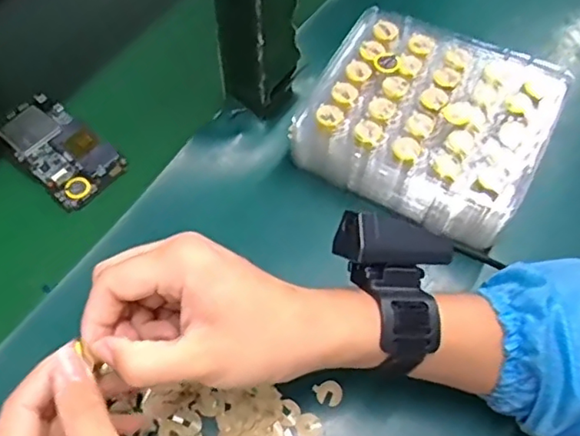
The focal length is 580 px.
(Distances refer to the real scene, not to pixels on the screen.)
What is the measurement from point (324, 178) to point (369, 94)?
0.073 meters

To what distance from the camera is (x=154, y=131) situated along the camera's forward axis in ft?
2.079

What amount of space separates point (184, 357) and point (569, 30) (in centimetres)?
49.2

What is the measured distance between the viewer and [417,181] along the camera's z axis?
429 millimetres

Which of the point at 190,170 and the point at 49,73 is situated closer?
the point at 190,170

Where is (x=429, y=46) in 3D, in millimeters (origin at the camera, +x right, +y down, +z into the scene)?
(110, -134, 482)

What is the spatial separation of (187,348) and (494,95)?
1.011ft

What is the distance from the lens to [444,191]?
0.423 metres

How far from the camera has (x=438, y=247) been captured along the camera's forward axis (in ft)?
1.184

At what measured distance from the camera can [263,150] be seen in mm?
493

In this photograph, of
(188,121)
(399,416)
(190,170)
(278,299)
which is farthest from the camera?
(188,121)

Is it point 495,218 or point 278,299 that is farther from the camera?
point 495,218

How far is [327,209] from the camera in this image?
48.0 cm

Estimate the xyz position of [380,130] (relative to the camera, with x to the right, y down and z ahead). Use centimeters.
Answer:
(6.6, -6.3, 43.9)

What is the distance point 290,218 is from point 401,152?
11.0 cm

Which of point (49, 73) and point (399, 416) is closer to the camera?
point (399, 416)

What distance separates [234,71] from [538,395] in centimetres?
31.9

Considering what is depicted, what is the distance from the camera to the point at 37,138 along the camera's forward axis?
1.660 ft

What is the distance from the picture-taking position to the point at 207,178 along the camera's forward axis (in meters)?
0.492

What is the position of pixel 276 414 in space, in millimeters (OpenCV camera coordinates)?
(-9, 132, 378)

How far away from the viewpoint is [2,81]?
63.1 centimetres

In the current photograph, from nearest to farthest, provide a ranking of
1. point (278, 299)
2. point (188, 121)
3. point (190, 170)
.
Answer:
point (278, 299), point (190, 170), point (188, 121)

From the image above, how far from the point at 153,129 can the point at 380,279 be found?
37.4 cm
